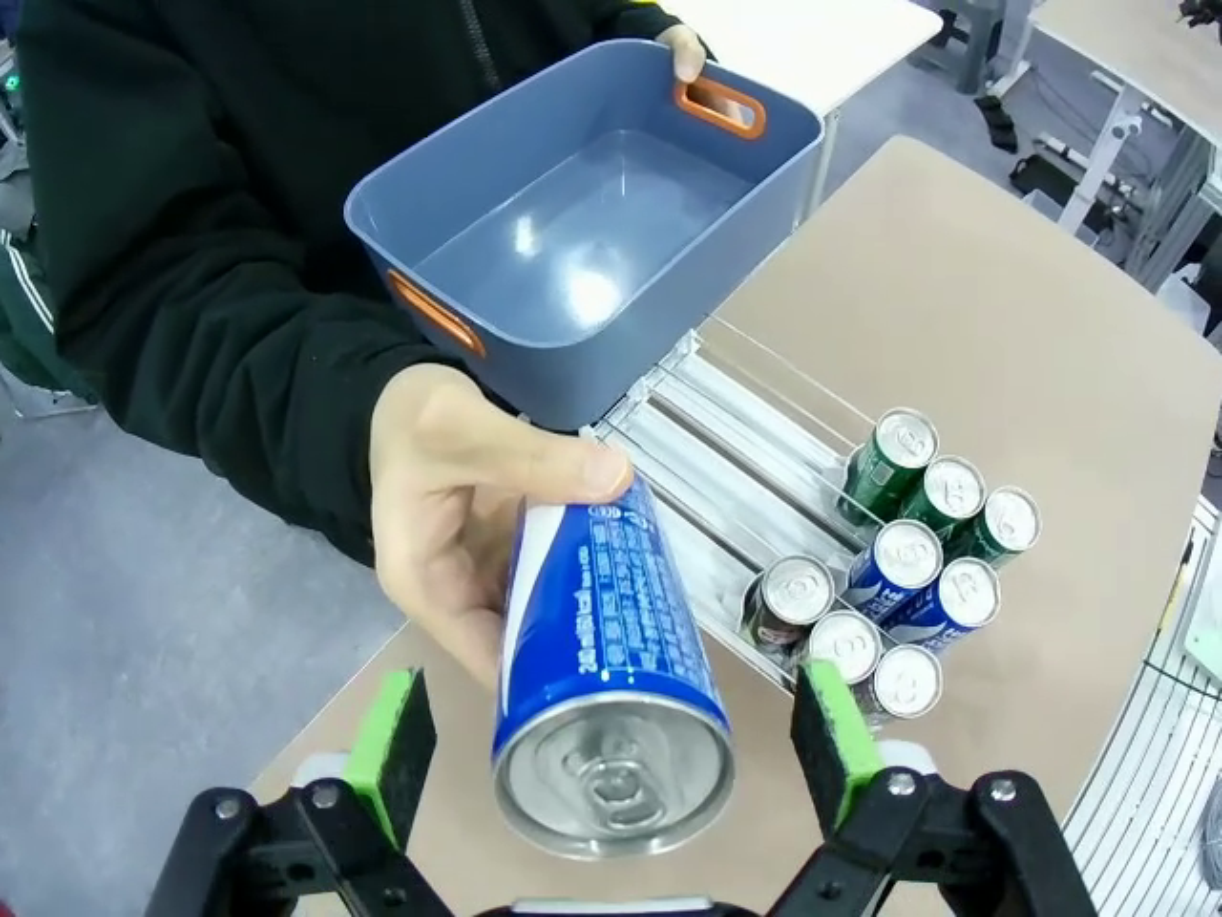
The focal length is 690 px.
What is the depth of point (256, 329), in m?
0.311
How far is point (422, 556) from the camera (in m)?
0.231
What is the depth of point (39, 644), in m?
1.441
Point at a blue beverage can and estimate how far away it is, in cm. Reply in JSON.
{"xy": [611, 669], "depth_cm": 12.3}
